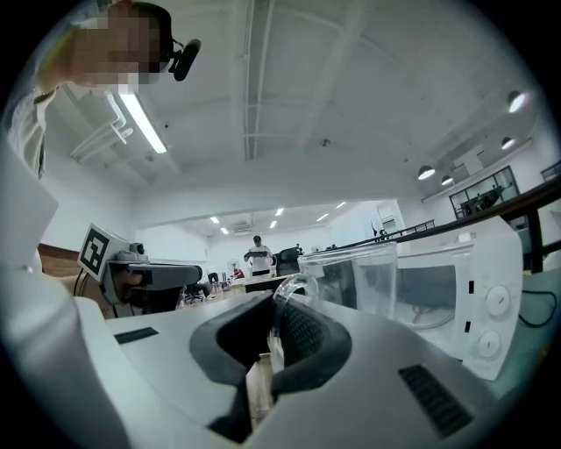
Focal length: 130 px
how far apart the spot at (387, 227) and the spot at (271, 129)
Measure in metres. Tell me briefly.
About 5.83 m.
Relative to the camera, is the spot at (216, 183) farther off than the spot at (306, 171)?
No.
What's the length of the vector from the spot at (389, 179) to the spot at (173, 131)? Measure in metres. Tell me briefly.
About 6.44 m, straight-line.
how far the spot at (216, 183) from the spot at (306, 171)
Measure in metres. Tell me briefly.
Roughly 2.22 m.
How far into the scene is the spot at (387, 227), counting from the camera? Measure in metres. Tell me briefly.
Estimated at 4.84 m.
